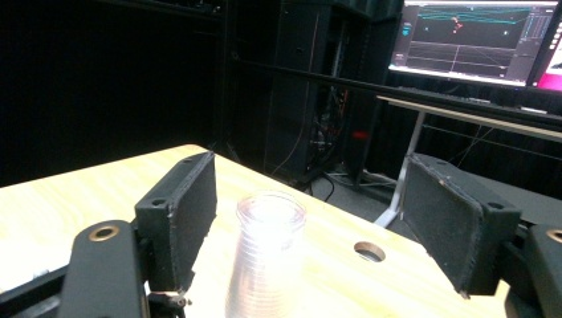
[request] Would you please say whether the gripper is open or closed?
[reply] It is open.
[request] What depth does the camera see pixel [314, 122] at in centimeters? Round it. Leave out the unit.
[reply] 187
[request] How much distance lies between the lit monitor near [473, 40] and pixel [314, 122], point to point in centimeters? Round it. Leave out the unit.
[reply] 92
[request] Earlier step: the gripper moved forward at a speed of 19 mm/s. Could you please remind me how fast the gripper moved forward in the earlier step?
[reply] The gripper moved forward at 19 mm/s.
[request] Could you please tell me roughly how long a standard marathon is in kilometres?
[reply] A standard marathon is about 42.2 kilometres long.
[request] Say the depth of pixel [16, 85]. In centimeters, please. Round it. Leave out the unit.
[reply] 93
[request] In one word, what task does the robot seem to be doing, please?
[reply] Grasping
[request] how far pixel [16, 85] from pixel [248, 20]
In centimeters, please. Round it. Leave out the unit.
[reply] 117
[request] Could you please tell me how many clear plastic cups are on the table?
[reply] There is one clear plastic cup on the table.
